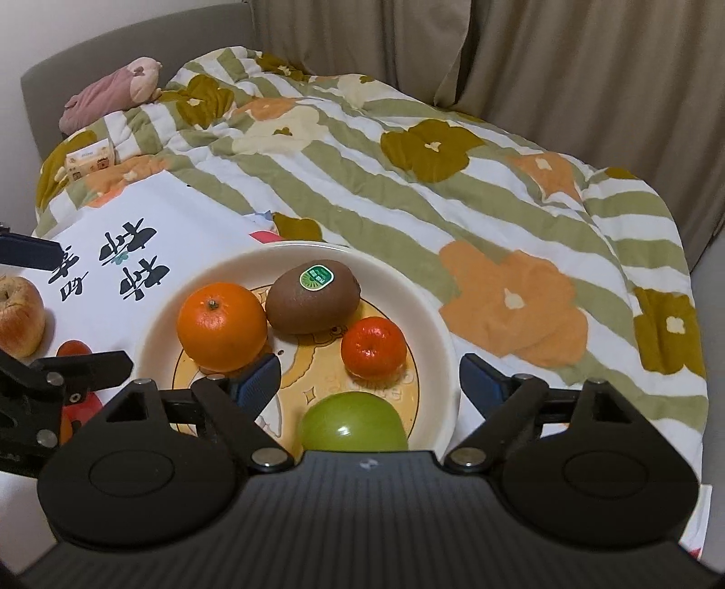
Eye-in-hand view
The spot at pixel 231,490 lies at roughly 4.5 cm from the camera.
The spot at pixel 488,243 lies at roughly 57.3 cm from the camera.
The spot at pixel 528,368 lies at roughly 42.0 cm from the camera.
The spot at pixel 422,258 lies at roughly 53.1 cm from the camera.
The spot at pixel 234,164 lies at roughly 73.9 cm from the camera.
